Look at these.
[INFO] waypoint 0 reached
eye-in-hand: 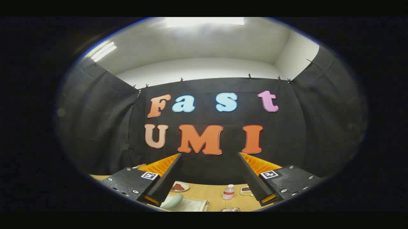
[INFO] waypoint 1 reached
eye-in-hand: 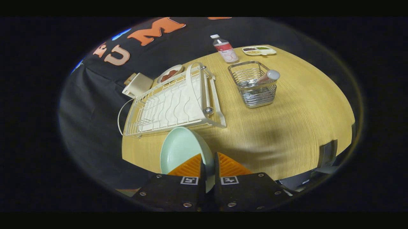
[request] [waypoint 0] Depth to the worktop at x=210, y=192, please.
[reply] 50 centimetres
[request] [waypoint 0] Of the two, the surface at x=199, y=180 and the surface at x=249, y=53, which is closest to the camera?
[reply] the surface at x=199, y=180
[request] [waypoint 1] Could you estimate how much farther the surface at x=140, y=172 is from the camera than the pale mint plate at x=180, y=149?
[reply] 57 centimetres
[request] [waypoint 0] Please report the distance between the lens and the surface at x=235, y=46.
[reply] 135 centimetres
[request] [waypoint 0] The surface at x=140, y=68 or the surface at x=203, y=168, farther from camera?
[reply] the surface at x=140, y=68
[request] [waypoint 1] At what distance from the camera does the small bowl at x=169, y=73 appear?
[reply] 52 centimetres
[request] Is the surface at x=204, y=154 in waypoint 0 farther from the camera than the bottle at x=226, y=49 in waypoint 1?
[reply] yes
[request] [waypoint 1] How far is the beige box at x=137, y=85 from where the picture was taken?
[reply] 51 centimetres
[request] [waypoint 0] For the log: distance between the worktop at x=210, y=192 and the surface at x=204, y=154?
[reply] 32 centimetres
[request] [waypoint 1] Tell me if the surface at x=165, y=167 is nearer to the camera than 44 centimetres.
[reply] yes
